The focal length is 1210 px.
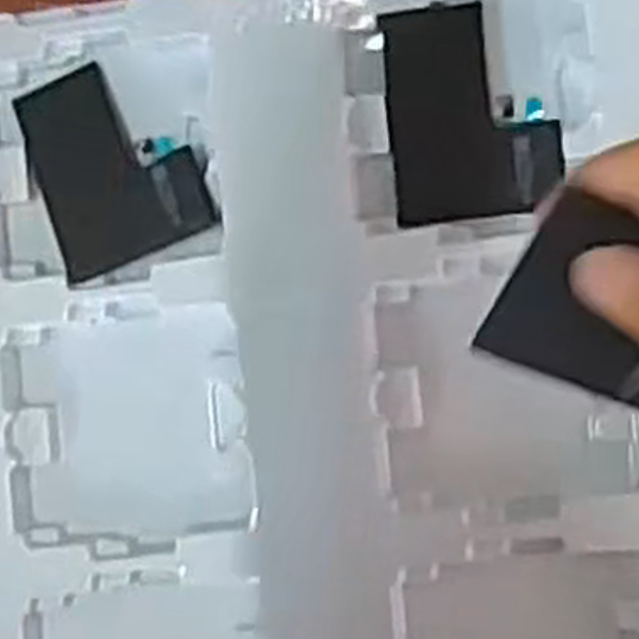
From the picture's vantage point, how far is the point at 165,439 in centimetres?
46.0

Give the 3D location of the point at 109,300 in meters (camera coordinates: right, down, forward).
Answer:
(-0.078, -0.007, 0.462)

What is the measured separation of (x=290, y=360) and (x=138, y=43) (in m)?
0.131

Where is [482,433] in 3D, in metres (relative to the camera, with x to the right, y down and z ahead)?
(0.057, 0.040, 0.425)

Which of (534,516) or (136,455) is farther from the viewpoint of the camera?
(136,455)

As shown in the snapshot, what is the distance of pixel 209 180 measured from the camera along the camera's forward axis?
0.450 m

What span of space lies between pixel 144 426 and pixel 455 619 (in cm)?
13.6

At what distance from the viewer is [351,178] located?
440mm

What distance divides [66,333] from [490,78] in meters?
0.184

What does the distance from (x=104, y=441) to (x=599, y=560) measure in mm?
189

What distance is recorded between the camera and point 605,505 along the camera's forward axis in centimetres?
41.1

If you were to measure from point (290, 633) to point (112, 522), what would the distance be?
0.083m

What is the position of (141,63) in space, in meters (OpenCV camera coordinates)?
(-0.065, -0.095, 0.457)

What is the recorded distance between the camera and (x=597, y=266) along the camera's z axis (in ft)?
0.980

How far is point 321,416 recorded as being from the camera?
1.419ft

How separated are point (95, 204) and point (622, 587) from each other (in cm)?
23.7

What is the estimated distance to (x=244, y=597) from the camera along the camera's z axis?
450mm

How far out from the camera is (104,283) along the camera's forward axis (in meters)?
0.463

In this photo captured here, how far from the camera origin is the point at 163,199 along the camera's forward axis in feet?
1.486
